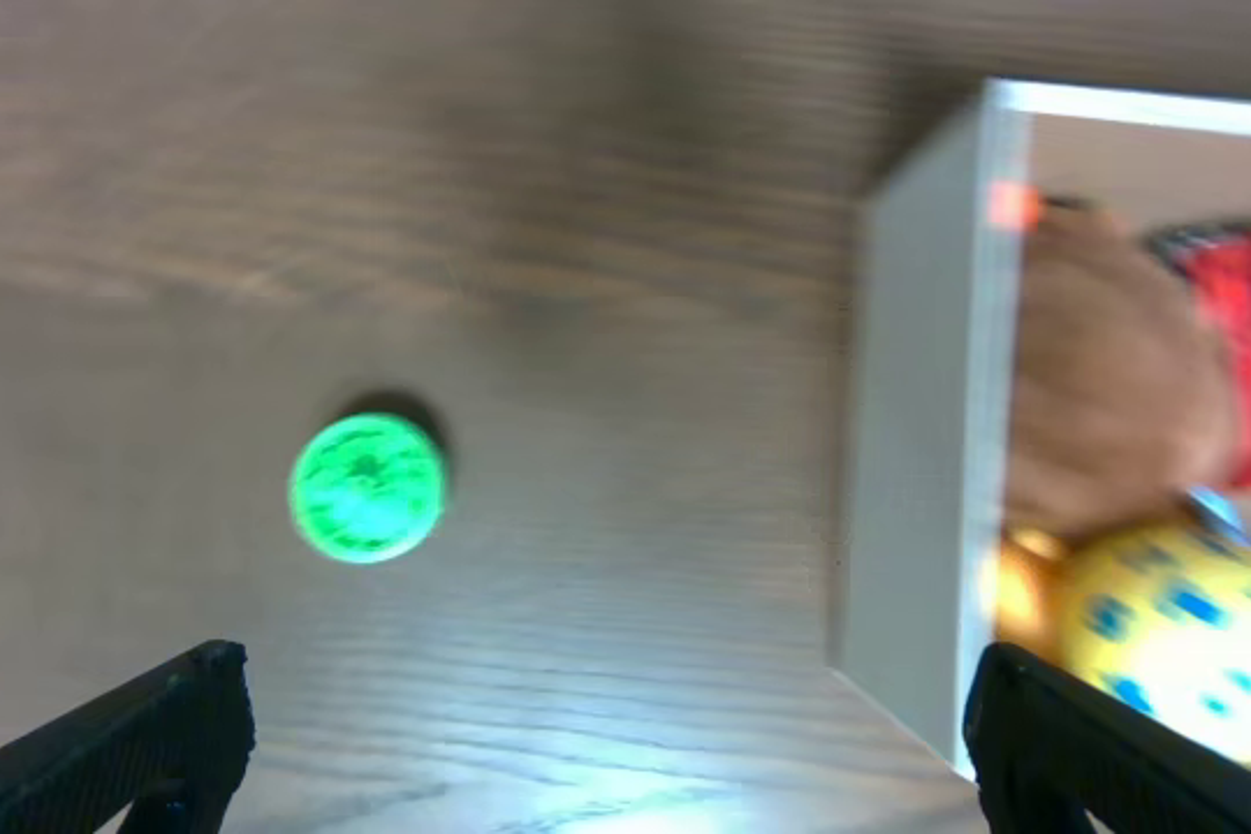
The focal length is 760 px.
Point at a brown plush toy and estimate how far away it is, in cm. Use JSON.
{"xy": [1127, 420], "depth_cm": 21.2}
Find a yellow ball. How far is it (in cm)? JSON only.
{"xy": [1198, 633], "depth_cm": 19.6}
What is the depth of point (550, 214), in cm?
29.7
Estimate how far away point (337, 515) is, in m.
0.263
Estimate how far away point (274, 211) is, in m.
0.293
